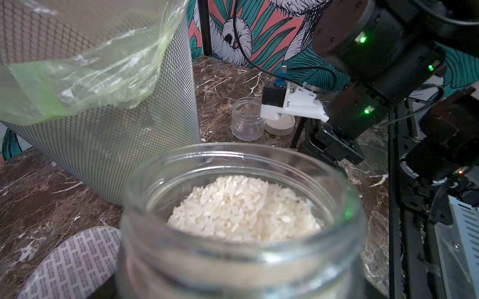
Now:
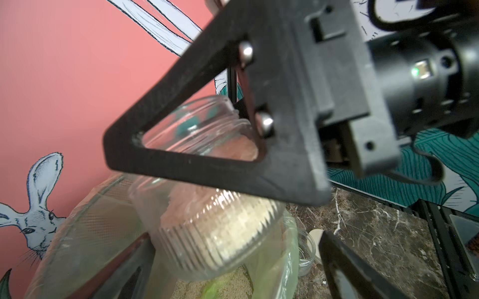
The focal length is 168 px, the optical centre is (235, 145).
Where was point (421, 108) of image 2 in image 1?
moved
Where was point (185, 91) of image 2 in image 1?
moved
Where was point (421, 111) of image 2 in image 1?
moved
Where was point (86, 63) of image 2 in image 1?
out of view
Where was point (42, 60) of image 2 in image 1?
out of view
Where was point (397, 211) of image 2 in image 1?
hidden
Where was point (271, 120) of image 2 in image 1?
moved
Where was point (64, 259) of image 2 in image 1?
out of view
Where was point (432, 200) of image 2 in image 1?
hidden
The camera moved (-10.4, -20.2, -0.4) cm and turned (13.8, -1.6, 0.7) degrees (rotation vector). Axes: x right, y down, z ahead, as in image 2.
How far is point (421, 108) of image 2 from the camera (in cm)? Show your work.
Match in image 1: it moved, so can't triangulate
Depth ~ 7.9 cm
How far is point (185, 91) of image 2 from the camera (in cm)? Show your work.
Match in image 1: it moved, so can't triangulate
Depth ~ 6.1 cm
